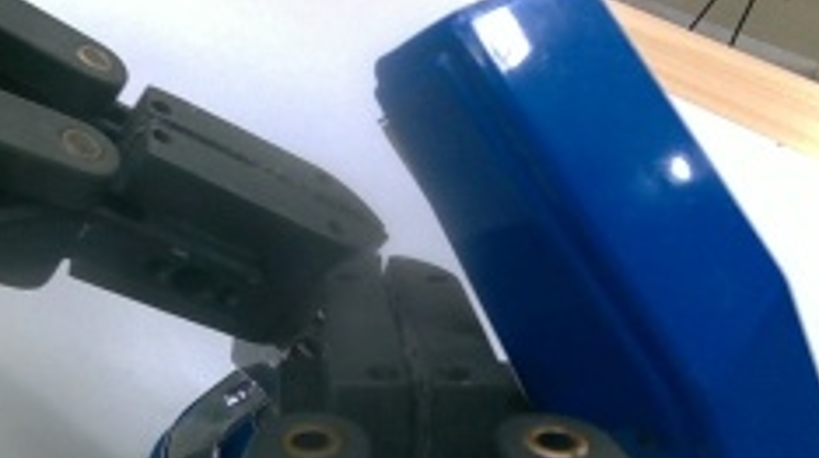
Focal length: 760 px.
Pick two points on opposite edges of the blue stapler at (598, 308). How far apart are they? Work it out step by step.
Physical size ≈ 2.6 cm
Edge pixels: (507, 358), (751, 227)
Apparent size = √((751 - 507)² + (358 - 227)²) = 277 px
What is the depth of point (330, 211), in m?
0.109
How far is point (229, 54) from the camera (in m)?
0.250
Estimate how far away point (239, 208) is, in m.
0.099
